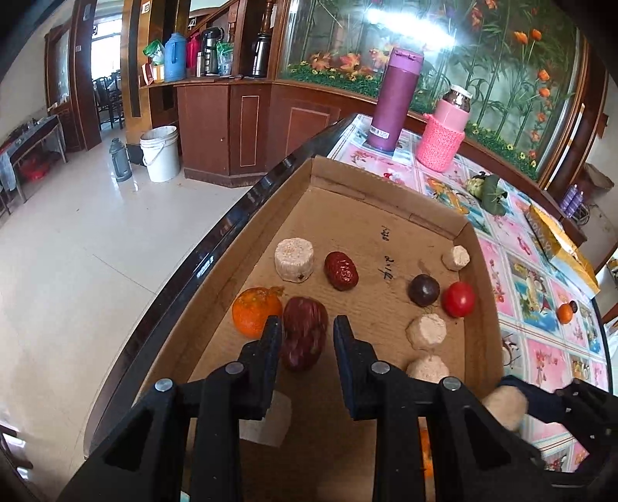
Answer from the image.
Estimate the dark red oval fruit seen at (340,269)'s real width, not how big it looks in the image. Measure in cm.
2

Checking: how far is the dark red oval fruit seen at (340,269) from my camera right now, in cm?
17

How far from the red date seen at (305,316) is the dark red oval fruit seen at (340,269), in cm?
5

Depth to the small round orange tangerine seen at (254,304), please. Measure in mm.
134

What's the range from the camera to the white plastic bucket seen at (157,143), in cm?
125

